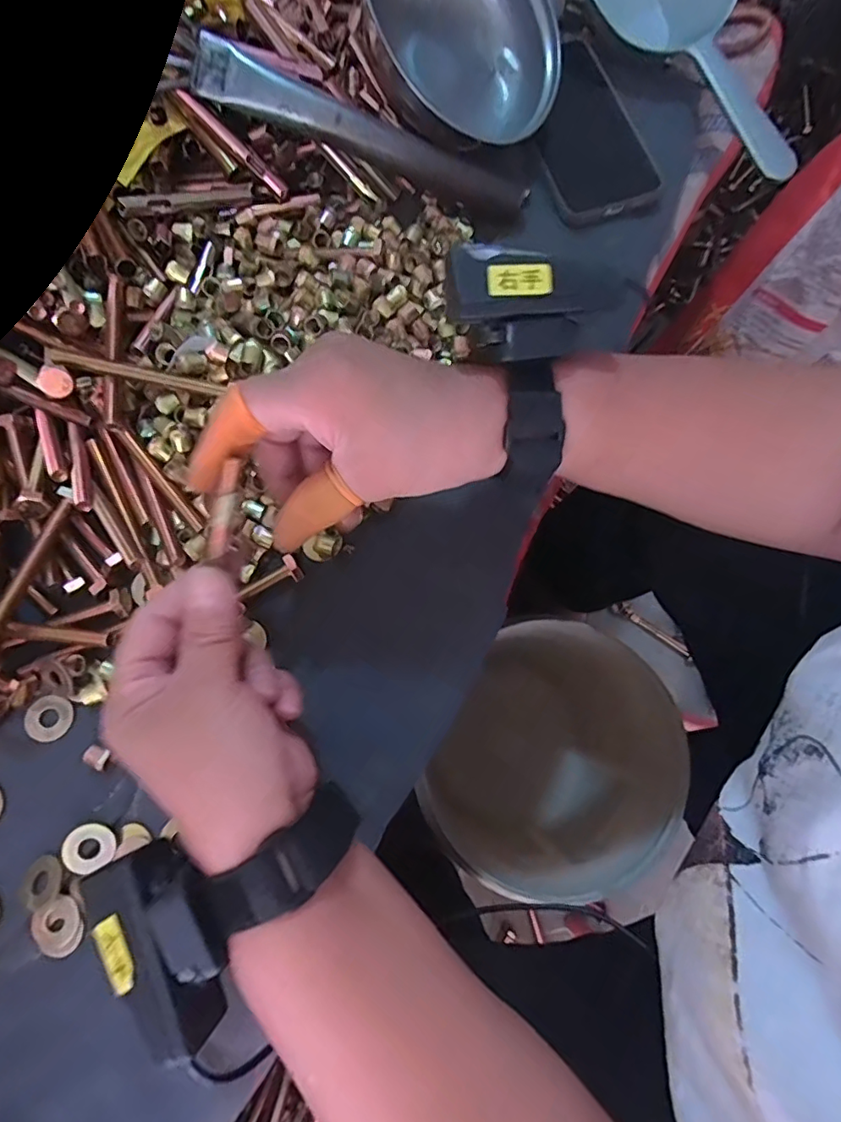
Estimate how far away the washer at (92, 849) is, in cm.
28.0
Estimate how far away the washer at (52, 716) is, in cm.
30.1
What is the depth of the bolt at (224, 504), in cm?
22.9
